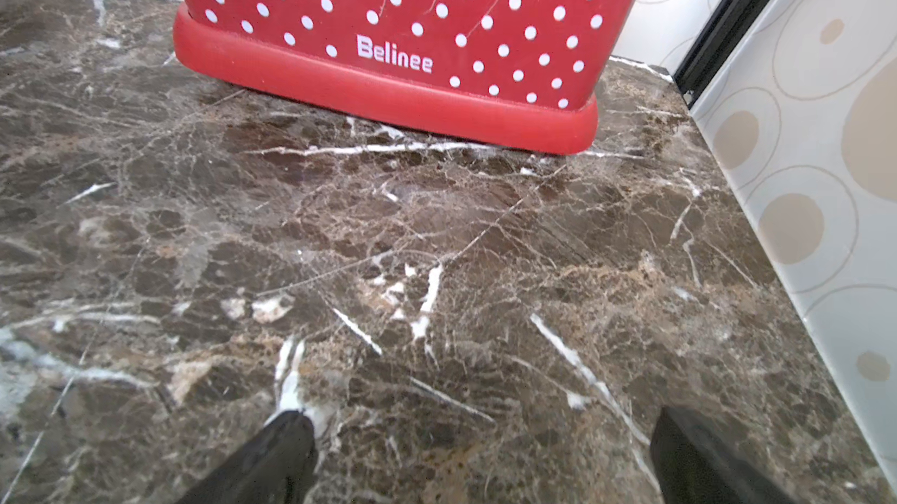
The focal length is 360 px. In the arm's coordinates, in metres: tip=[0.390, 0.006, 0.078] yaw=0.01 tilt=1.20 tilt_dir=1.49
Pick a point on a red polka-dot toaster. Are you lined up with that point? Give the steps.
Red polka-dot toaster: at (437, 13)
Spot straight below the gripper: (449, 472)
Gap right in the picture ≈ -0.032 m
Gap up in the picture ≈ 0.178 m
Picture right, in the arm's axes = (cos(yaw), sin(yaw)) = (cos(0.01), sin(0.01)) = (1.000, 0.010)
Picture up, in the arm's axes = (-sin(yaw), cos(yaw)) = (-0.010, 1.000)
Move = gap right · picture right + gap up · picture up = -0.032 · (1.000, 0.010) + 0.178 · (-0.010, 1.000) = (-0.034, 0.178) m
Goal = tip + move = (0.390, 0.006) + (-0.034, 0.178) = (0.356, 0.184) m
Length of the move = √((-0.034)² + 0.178²) = 0.181 m
Lined up (within 0.02 m)? 0.181 ≥ 0.02, so no
